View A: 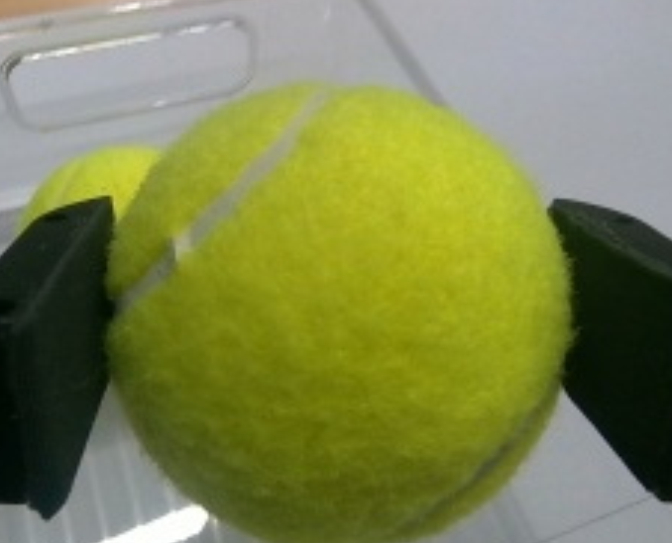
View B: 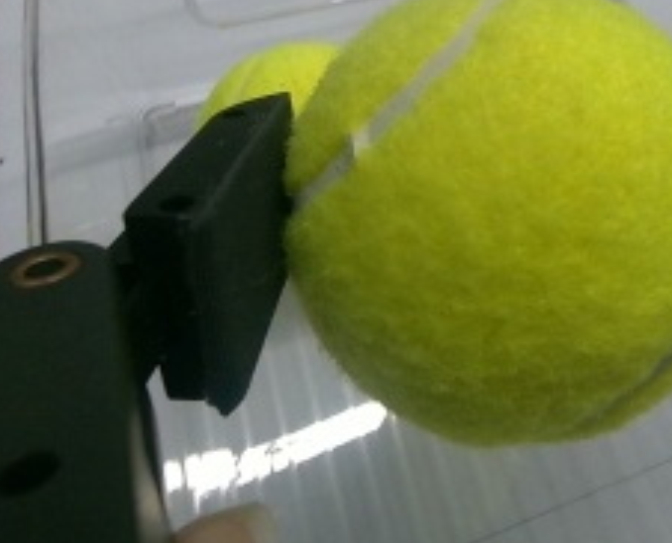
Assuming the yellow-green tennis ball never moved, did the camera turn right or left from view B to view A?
right
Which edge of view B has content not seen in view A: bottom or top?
bottom
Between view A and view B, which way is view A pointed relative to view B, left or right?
right
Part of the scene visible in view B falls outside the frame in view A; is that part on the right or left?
left
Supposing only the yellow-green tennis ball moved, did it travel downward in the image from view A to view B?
no
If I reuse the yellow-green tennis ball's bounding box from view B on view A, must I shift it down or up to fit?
down
